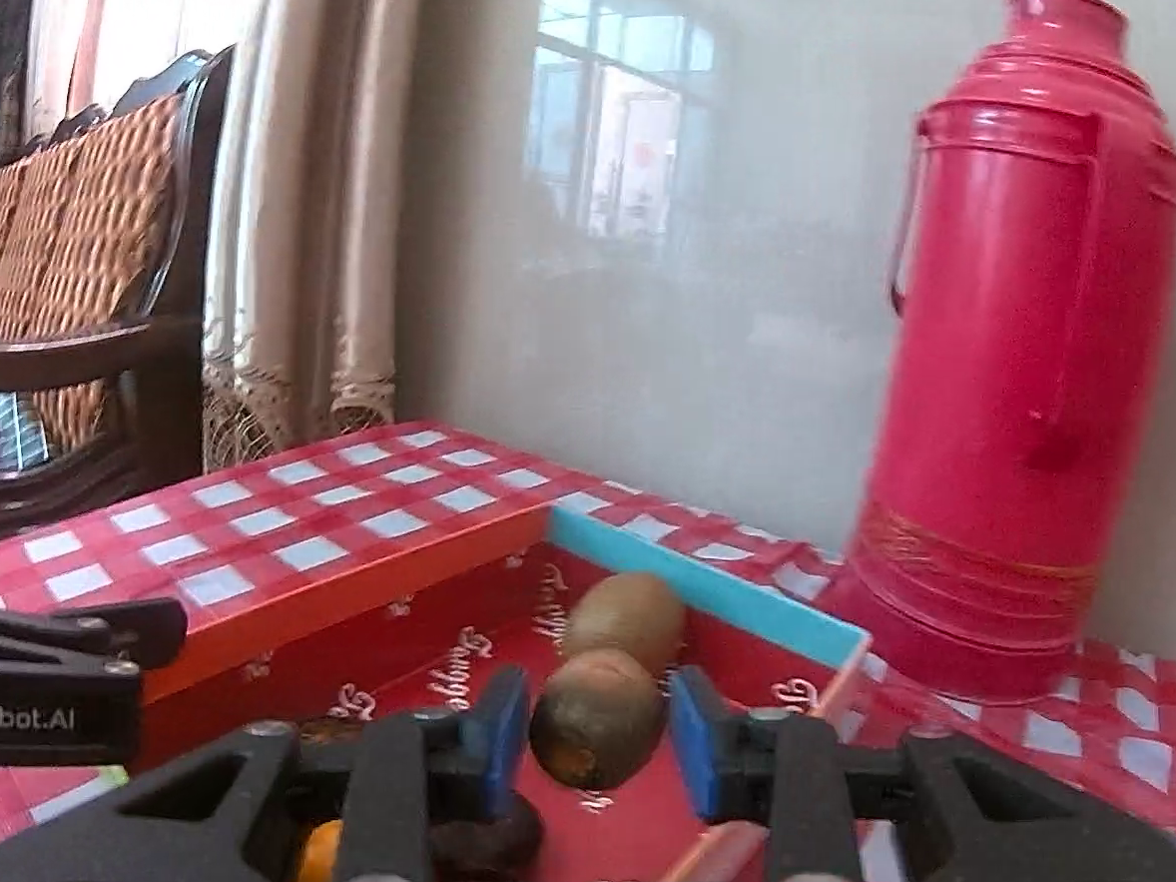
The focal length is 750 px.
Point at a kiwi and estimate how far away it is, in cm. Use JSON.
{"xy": [631, 610], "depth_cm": 28.9}
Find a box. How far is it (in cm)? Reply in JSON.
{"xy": [404, 632], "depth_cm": 29.8}
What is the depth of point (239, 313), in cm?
59.6
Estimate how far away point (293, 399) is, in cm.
64.4
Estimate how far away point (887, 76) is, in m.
0.408
